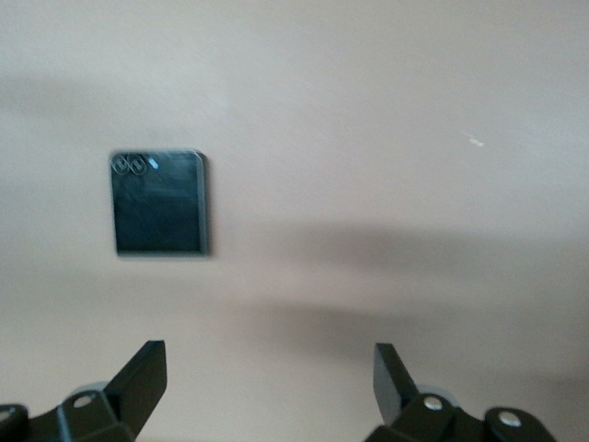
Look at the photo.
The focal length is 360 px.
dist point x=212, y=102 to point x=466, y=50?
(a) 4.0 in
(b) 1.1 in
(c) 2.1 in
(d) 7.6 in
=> (d)
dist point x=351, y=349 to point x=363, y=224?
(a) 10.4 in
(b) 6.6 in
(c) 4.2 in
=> (c)
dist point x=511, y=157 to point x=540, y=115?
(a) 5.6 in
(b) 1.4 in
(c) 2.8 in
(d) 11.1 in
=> (b)
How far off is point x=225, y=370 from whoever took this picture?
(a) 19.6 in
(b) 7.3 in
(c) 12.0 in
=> (c)
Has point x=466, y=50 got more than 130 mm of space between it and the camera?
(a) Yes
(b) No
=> (a)
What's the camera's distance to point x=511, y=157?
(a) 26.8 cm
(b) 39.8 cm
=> (a)
